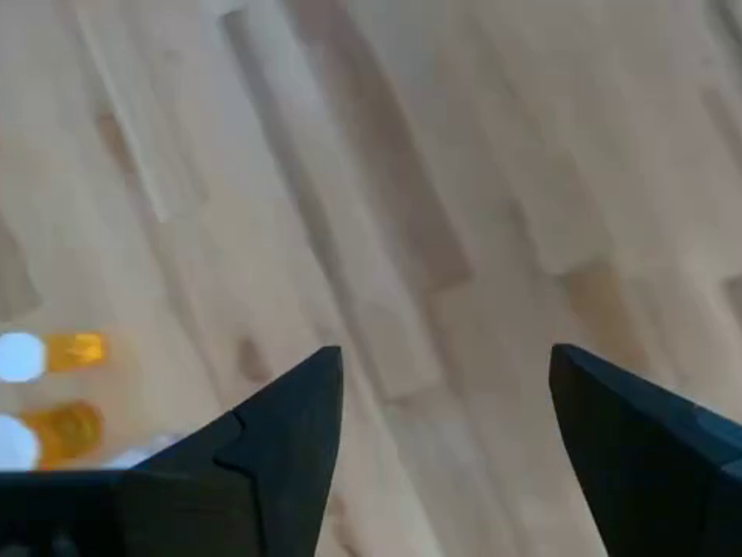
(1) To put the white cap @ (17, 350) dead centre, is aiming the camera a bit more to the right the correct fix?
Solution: no
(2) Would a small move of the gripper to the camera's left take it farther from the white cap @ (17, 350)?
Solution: no
